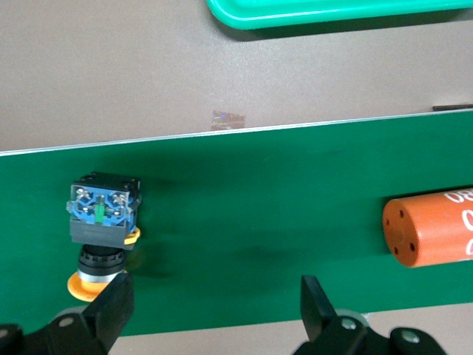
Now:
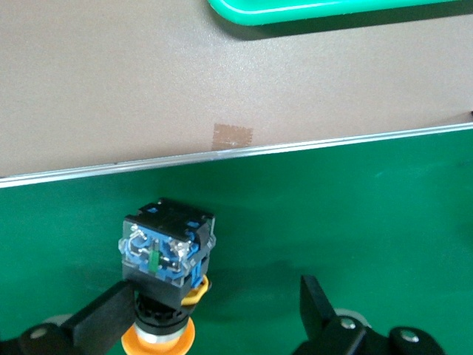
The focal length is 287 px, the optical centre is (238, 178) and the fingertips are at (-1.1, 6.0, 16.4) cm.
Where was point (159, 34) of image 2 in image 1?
[169, 34]
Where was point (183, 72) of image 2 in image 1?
[188, 66]
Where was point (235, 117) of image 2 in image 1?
[230, 106]
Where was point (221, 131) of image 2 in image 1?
[218, 117]
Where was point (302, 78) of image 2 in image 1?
[288, 74]
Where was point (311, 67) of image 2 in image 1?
[296, 65]
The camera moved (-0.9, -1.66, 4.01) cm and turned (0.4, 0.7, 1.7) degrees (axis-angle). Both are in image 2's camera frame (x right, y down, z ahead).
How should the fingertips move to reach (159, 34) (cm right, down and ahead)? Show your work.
Match in image 1: (169, 34)
Lens distortion: small
Without the rotation = (169, 34) rotated by (-0.4, -0.7, -1.7) degrees = (161, 38)
Shift in y = 38 − 34 = 4 px, too small to triangulate
Depth ≈ 19.9 cm
Right of the camera = (x − centre x) × depth ÷ focal length = (159 − 238) × 19.9 ÷ 287 = -5.5 cm
Down from the camera = (y − centre y) × depth ÷ focal length = (34 − 178) × 19.9 ÷ 287 = -10.0 cm
From the fingertips = (right, down, depth) − fingertips = (-5.5, -10.0, 19.9) − (-1.1, 6.0, 16.4) = (-4.4, -16.0, 3.5) cm
Is that point where the fingertips would close? no
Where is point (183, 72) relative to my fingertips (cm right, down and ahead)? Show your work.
Match in image 1: (188, 66)
Lens distortion: small
Without the rotation = (188, 66) rotated by (-0.4, -0.7, -1.7) degrees = (181, 70)
Shift in x = 181 − 183 = -2 px, too small to triangulate
Depth ≈ 20.5 cm
Right of the camera = (x − centre x) × depth ÷ focal length = (183 − 238) × 20.5 ÷ 287 = -3.9 cm
Down from the camera = (y − centre y) × depth ÷ focal length = (72 − 178) × 20.5 ÷ 287 = -7.6 cm
From the fingertips = (right, down, depth) − fingertips = (-3.9, -7.6, 20.5) − (-1.1, 6.0, 16.4) = (-2.8, -13.6, 4.1) cm
Is that point where the fingertips would close? no
